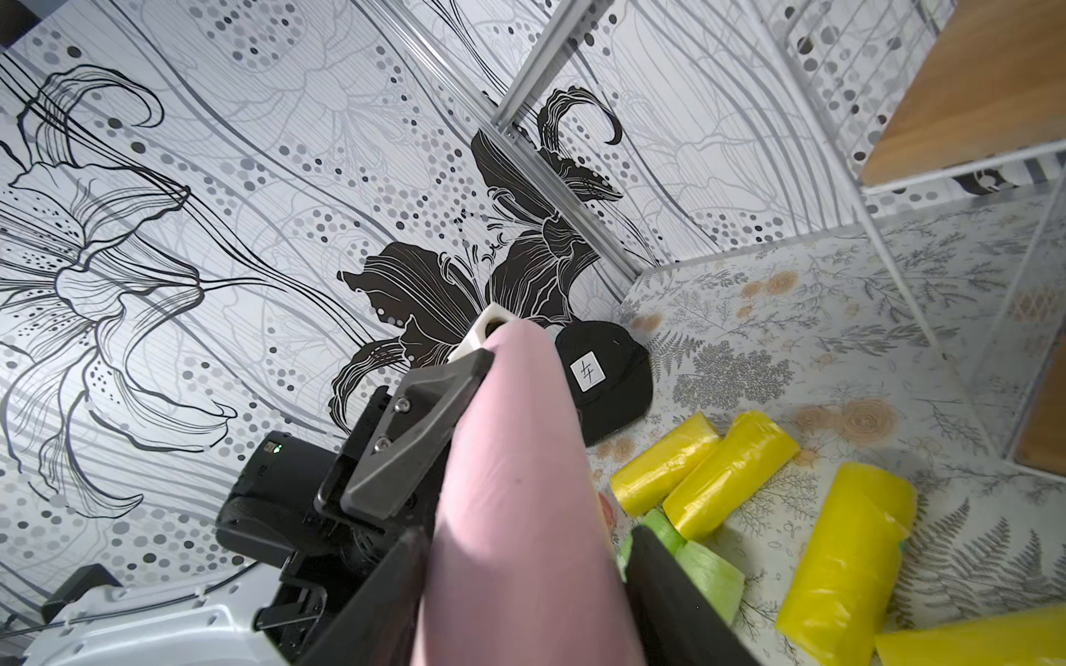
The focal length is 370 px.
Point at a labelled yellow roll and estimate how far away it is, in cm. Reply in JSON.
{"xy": [757, 447], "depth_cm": 35.3}
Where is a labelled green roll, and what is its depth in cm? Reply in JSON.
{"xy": [716, 576], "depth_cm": 31.8}
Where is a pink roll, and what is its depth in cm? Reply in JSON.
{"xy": [523, 600], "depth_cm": 7.3}
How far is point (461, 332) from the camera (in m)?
0.74
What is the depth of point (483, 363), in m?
0.14
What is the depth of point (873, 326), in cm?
37.7
